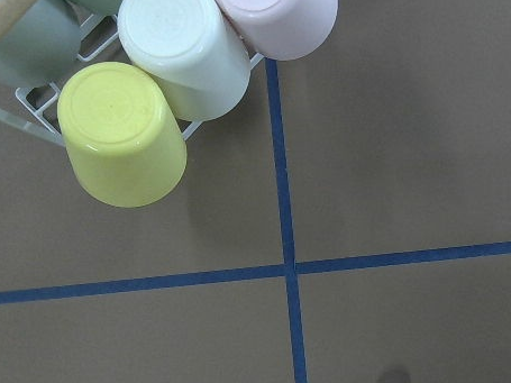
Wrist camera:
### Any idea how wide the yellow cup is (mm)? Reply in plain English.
To fit around the yellow cup, the fingers should spread 63 millimeters.

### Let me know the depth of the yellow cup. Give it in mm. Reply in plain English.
Along the camera's viewing axis, the yellow cup is 287 millimeters out.

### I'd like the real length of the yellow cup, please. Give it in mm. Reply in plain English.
Tip to tip, the yellow cup measures about 94 millimeters.

